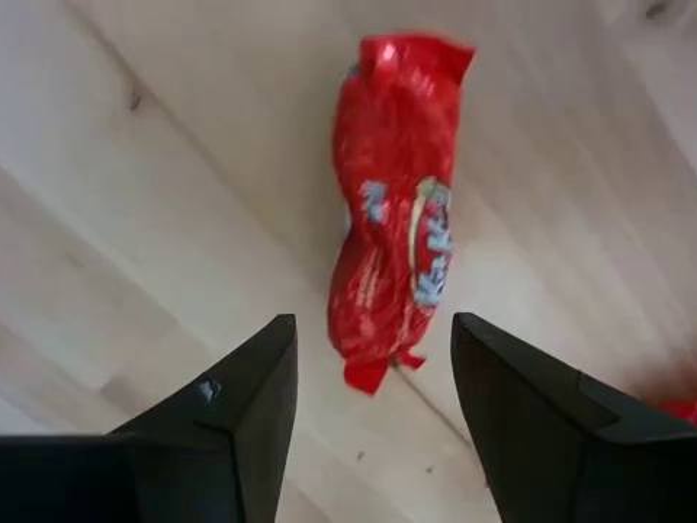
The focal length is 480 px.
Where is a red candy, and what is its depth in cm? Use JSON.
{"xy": [397, 276], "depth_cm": 10.8}
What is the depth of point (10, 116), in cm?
11.8
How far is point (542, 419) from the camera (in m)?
0.069
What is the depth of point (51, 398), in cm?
15.8
